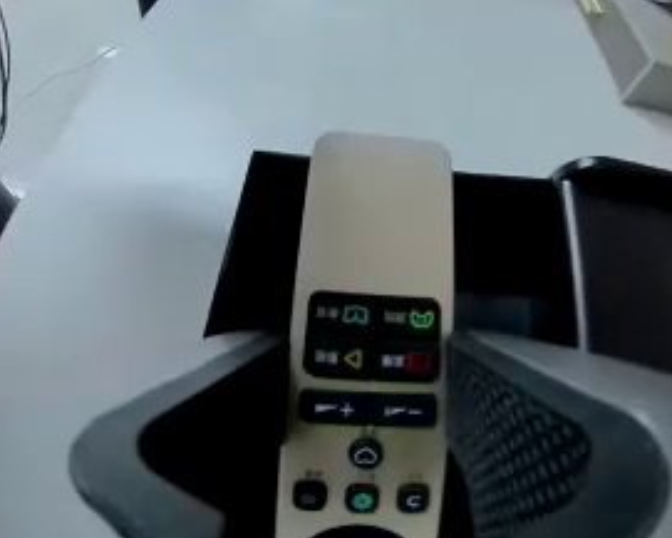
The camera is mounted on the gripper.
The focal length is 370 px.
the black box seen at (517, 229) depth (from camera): 0.164 m.
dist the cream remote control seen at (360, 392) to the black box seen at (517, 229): 0.108 m.
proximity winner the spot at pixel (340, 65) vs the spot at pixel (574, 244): The spot at pixel (574, 244).
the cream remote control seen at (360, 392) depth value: 0.109 m.
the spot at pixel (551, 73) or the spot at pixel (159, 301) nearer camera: The spot at pixel (159, 301).
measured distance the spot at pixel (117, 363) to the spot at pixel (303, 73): 0.212 m.
